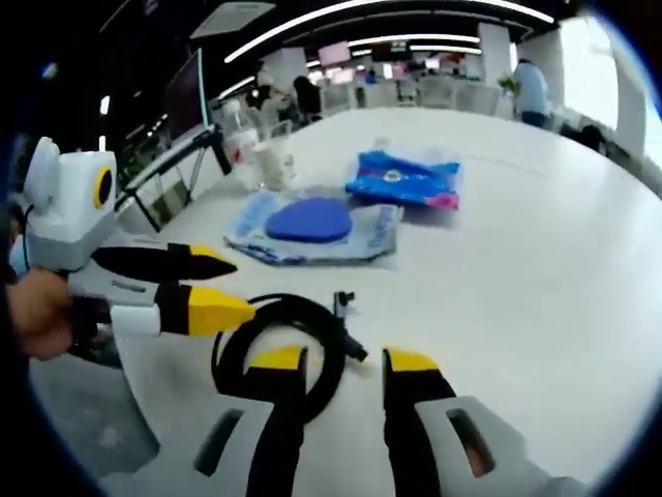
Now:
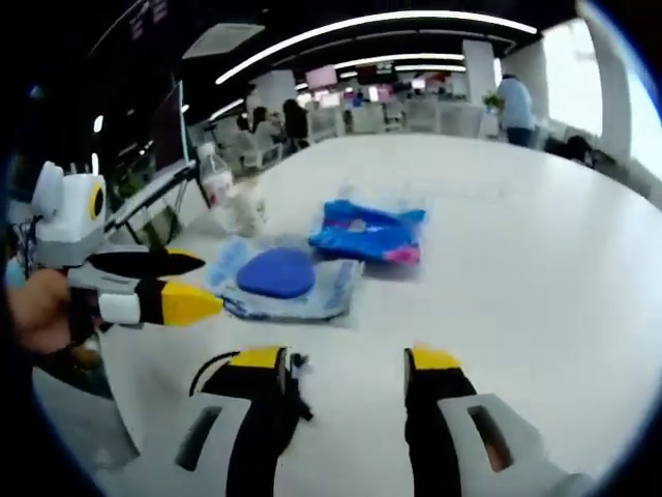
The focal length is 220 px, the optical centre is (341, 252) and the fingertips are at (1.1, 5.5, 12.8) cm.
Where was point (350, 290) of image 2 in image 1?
[392, 230]
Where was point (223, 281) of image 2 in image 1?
[251, 231]
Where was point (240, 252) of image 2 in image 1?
[268, 203]
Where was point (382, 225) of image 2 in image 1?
[417, 175]
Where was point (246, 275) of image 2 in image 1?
[276, 223]
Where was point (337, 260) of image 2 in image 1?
[375, 205]
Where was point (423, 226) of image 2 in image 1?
[457, 179]
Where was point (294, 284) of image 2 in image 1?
[330, 228]
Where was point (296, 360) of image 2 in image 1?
[342, 297]
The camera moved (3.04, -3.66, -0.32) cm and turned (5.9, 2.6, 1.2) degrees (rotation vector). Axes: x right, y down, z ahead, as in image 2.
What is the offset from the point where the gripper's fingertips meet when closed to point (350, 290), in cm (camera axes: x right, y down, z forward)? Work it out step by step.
Same point in image 1: (392, 230)
Lens distortion: small
Corrected for the turn = (392, 230) rotated by (-5.9, -2.6, -1.2) degrees = (381, 252)
Disparity in y = 252 - 290 = -38 px
Pixels from centre = 252 - 252 = 0 px
Depth = (focal length * move down - pixels from centre * move ahead) / disparity = (220 * (-3.66) - 0 * (-0.32)) / (-38) = (-805.2 - 0) / (-38) = -805.2 / (-38) = 21.2 cm
Right of the camera = (x - centre x) * depth / focal length = (350 - 341) * 21.2 / 220 = 0.9 cm
Down from the camera = (y - centre y) * depth / focal length = (290 - 252) * 21.2 / 220 = 3.7 cm
Offset = (right, down, depth) - fingertips = (0.9, 3.7, 21.2) - (1.1, 5.5, 12.8) = (-0.2, -1.8, 8.4) cm
Is that point where the fingertips would close? no
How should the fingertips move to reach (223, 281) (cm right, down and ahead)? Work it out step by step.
Same point in image 1: (251, 231)
Lens distortion: too large to triangulate
Depth: about 26.8 cm
Right of the camera: about -16.1 cm
Down from the camera: about 4.0 cm
Offset = (right, down, depth) - fingertips = (-16.1, 4.0, 26.8) - (1.1, 5.5, 12.8) = (-17.2, -1.5, 14.0) cm
Is that point where the fingertips would close? no
